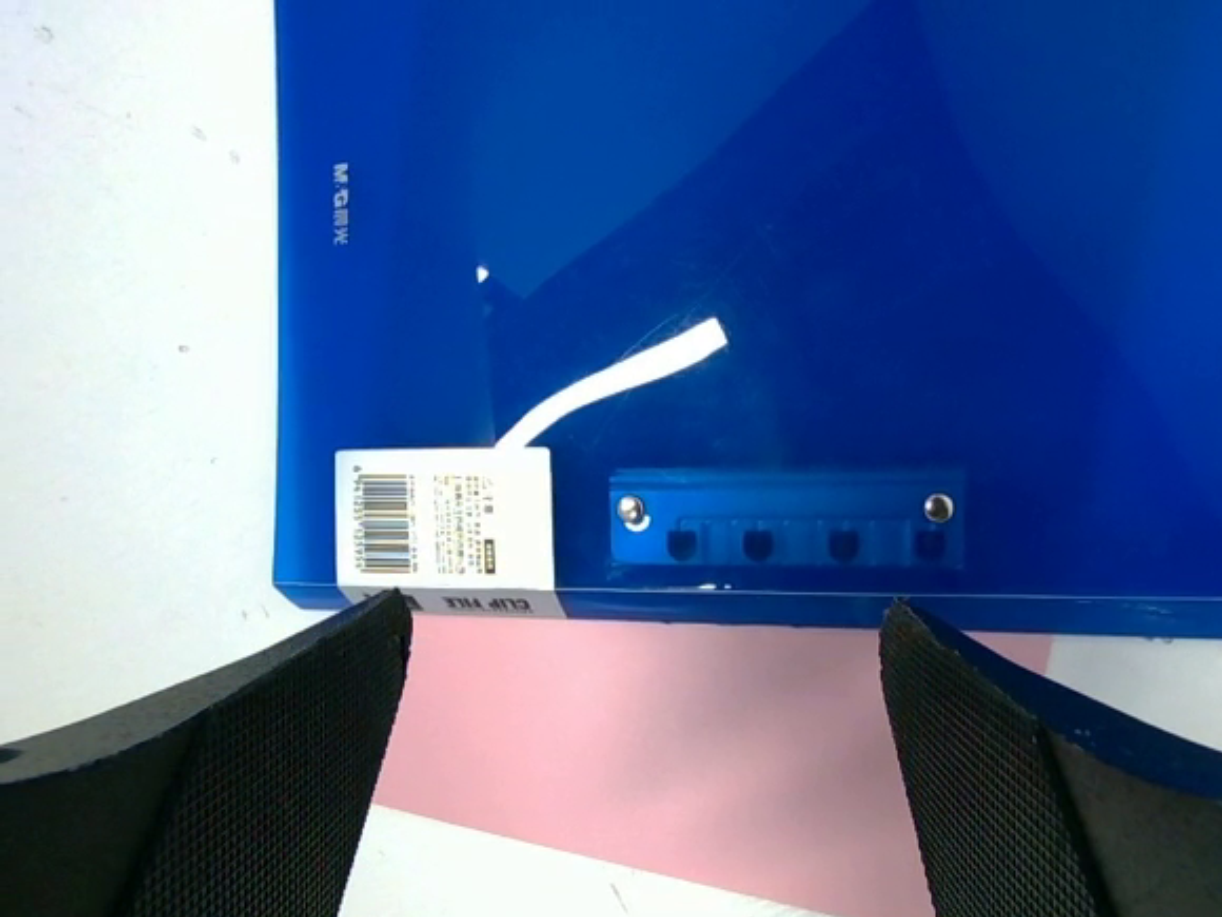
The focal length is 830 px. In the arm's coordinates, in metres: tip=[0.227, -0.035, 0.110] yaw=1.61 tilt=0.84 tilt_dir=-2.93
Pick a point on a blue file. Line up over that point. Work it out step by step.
Blue file: pixel (843, 277)
Going straight down, the gripper lands at: (711, 555)
Offset right in the picture ≈ 0.035 m
Offset up in the picture ≈ 0.080 m
Picture right, in the arm's axes = (cos(yaw), sin(yaw)) = (cos(1.61), sin(1.61)) = (-0.039, 0.999)
Picture up, in the arm's axes = (-sin(yaw), cos(yaw)) = (-0.999, -0.039)
Move = offset right × picture right + offset up × picture up = 0.035 × (-0.039, 0.999) + 0.080 × (-0.999, -0.039) = (-0.081, 0.032) m
New position = tip + move = (0.227, -0.035) + (-0.081, 0.032) = (0.146, -0.003) m
Length of the move = √((-0.081)² + 0.032²) = 0.087 m
Lined up already (within 0.02 m)? 0.087 ≥ 0.02, so no
